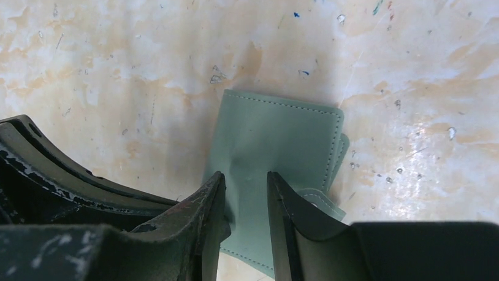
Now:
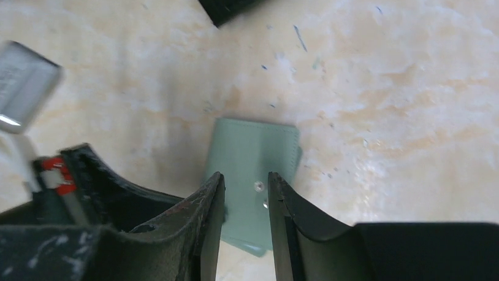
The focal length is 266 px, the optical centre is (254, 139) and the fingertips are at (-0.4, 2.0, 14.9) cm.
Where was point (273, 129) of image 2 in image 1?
[302, 109]
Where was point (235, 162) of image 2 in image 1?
[246, 153]
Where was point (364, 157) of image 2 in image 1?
[449, 154]
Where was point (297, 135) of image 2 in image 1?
[340, 118]
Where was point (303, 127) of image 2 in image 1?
[351, 106]
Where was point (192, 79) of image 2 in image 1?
[195, 36]
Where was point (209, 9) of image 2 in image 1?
out of view
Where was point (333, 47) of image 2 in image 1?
out of view
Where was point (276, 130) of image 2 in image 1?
[306, 111]
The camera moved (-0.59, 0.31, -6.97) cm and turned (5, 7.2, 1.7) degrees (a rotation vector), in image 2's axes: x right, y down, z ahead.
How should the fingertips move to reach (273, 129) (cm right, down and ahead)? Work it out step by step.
Match in image 1: (302, 109)
Lens distortion: small
Without the rotation = (302, 109) rotated by (-5, -7.2, -1.7) degrees = (267, 132)
Shift in x = 267 − 273 = -6 px, too small to triangulate
Estimated depth ≈ 22.1 cm
Right of the camera = (x − centre x) × depth ÷ focal length = (273 − 254) × 22.1 ÷ 266 = 1.6 cm
Down from the camera = (y − centre y) × depth ÷ focal length = (129 − 139) × 22.1 ÷ 266 = -0.8 cm
Offset = (right, down, depth) − fingertips = (1.6, -0.8, 22.1) − (-0.4, 2.0, 14.9) = (2.0, -2.8, 7.2) cm
Would closing now pinch that exact spot? no
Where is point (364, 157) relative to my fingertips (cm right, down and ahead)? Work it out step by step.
Match in image 1: (449, 154)
Lens distortion: small
Without the rotation = (449, 154) rotated by (-5, -7.2, -1.7) degrees = (404, 170)
Shift in x = 404 − 364 = 40 px
Pixels from centre = 404 − 254 = 150 px
Depth = (focal length × move right − pixels from centre × move ahead) ÷ shift = (266 × (-0.59) − 150 × (-6.97)) ÷ 40 = (-156.94 − (-1045.5)) ÷ 40 = 888.56 ÷ 40 = 22.2 cm
Right of the camera = (x − centre x) × depth ÷ focal length = (364 − 254) × 22.2 ÷ 266 = 9.2 cm
Down from the camera = (y − centre y) × depth ÷ focal length = (157 − 139) × 22.2 ÷ 266 = 1.5 cm
Offset = (right, down, depth) − fingertips = (9.2, 1.5, 22.2) − (-0.4, 2.0, 14.9) = (9.6, -0.5, 7.3) cm
Would closing now pinch that exact spot? no
